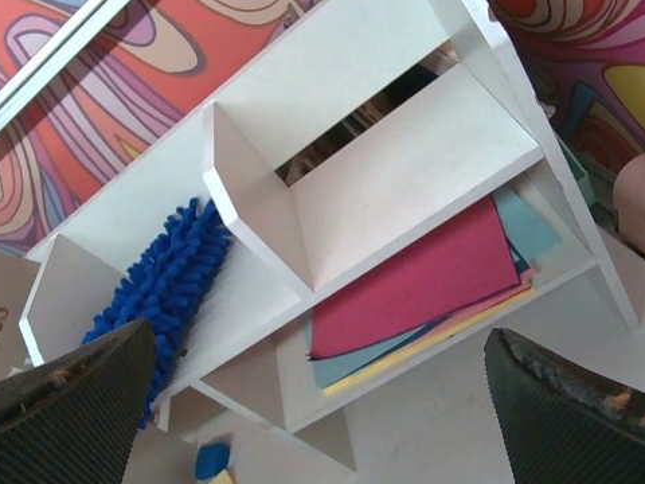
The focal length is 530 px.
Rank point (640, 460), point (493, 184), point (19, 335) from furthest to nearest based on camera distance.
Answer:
point (19, 335), point (493, 184), point (640, 460)

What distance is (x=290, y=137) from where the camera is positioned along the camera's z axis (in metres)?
0.459

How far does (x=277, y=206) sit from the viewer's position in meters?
0.426

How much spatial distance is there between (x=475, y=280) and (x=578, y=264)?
0.082m

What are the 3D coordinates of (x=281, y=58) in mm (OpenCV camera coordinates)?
(-31, -140, 416)

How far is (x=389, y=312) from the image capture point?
1.607 ft

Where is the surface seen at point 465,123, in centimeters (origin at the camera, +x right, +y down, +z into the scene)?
(10.7, -8.8, 40.1)

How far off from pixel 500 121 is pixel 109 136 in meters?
0.568

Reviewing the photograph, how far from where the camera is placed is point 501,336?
140 mm

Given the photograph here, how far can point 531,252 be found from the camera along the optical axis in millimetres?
445

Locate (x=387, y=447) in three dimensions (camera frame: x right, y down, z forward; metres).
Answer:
(0.070, 0.221, 0.560)

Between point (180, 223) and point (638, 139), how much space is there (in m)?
0.453

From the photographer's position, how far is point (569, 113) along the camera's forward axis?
0.643 m

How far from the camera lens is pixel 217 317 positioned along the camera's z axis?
1.469ft

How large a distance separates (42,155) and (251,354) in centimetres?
45.1

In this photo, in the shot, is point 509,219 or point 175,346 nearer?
point 175,346

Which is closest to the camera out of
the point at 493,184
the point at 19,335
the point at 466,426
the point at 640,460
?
the point at 640,460

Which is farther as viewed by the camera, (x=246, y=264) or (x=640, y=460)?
(x=246, y=264)

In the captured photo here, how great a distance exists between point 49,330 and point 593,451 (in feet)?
1.363

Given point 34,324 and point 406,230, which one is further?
point 34,324

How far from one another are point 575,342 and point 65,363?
0.503 meters

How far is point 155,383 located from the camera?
16.63 inches

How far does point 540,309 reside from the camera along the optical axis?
1.807 ft
